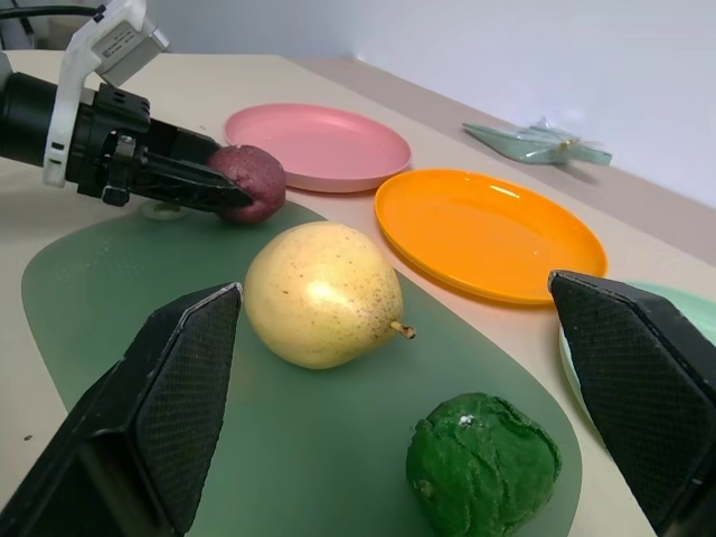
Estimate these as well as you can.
(1) For my depth test, please say which of the pink plate at [331, 150] and the pale yellow pear at [324, 297] is the farther object.
Solution: the pink plate
(2) the pale yellow pear at [324, 297], width
Roughly is fine.
Solution: My estimate is 7 centimetres.
